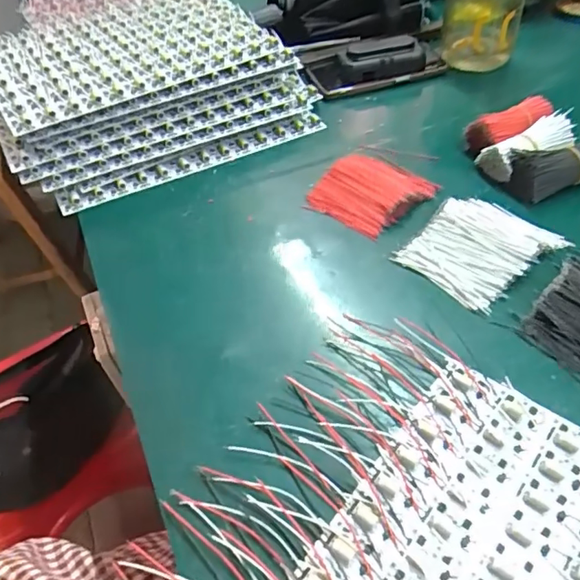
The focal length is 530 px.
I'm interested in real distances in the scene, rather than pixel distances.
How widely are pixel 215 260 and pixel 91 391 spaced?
0.421 m

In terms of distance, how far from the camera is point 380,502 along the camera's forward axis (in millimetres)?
303

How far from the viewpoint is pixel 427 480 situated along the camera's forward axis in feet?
1.015

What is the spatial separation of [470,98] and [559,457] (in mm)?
451

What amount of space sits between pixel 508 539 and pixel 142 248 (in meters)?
0.357

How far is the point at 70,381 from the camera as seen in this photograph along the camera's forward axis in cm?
76.1

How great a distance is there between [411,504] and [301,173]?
1.088ft

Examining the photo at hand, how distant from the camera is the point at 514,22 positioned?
59.7 cm

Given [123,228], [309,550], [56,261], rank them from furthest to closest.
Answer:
[56,261], [123,228], [309,550]

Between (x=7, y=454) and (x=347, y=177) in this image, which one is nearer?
(x=347, y=177)

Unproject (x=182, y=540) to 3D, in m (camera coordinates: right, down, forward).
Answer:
(-0.060, 0.141, 0.296)

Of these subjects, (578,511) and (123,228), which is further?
(123,228)

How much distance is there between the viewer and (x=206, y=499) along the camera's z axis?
309 millimetres

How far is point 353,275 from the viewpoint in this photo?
430 millimetres

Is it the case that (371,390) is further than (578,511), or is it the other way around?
(371,390)

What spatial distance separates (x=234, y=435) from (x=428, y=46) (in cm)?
58.4

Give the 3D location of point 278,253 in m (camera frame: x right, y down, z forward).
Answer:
(-0.010, -0.031, 0.452)

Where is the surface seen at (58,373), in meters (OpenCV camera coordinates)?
(-0.333, 0.119, 0.755)

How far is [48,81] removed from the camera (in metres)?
0.550

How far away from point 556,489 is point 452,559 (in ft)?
0.247

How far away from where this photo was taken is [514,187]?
0.477m

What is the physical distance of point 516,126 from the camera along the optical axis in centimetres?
50.6

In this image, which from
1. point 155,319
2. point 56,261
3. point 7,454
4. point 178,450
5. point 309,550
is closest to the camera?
point 309,550
